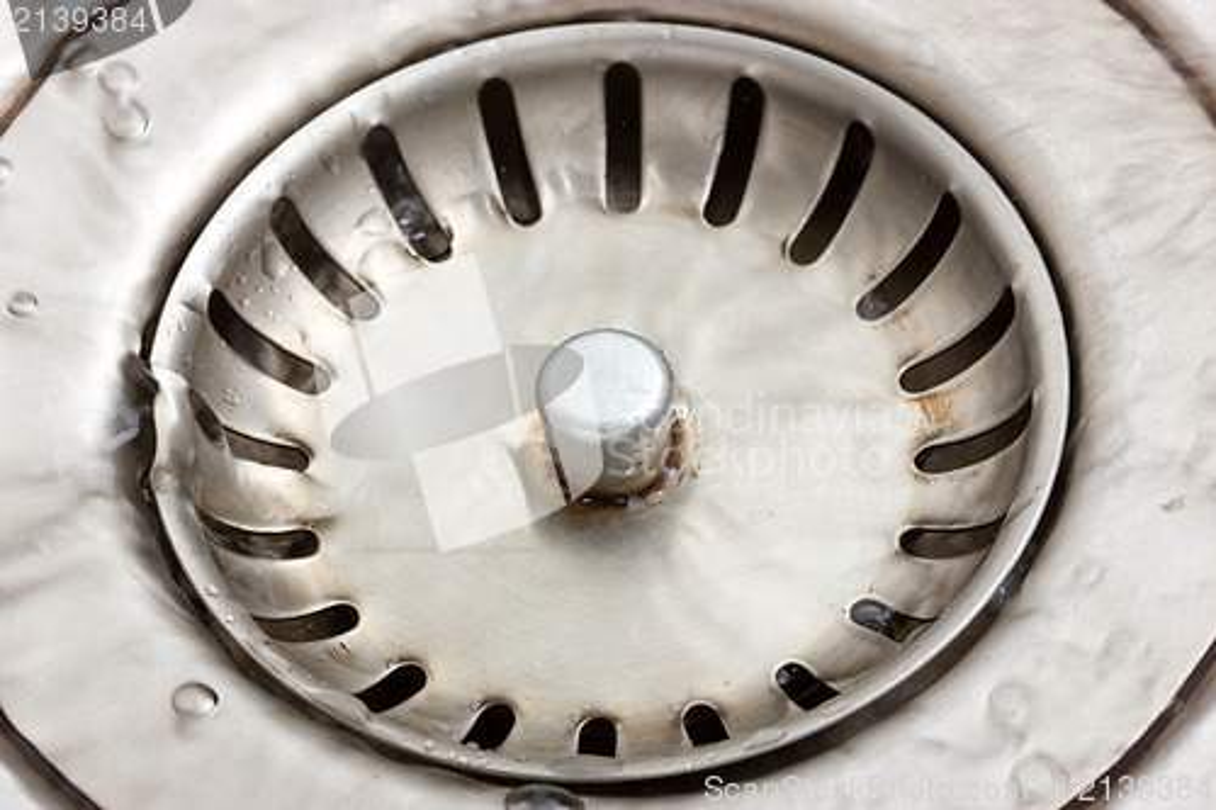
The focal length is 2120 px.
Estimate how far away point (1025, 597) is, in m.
0.167
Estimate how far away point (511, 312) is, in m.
0.196
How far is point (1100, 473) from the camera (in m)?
0.170
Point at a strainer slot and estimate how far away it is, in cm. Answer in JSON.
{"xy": [735, 152], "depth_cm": 19.9}
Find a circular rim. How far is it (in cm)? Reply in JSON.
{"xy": [927, 638], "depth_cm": 16.8}
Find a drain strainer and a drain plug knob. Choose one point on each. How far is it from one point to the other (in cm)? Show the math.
Drain strainer: pixel (764, 426), depth ≈ 19.0 cm
Drain plug knob: pixel (606, 412), depth ≈ 17.8 cm
Difference across the image ≈ 1.4 cm
Depth difference = 19.0 − 17.8 = 1.2 cm
Straight-line distance = √(difference across the image² + depth difference²) = √(1.4² + 1.2²) = 1.8 cm
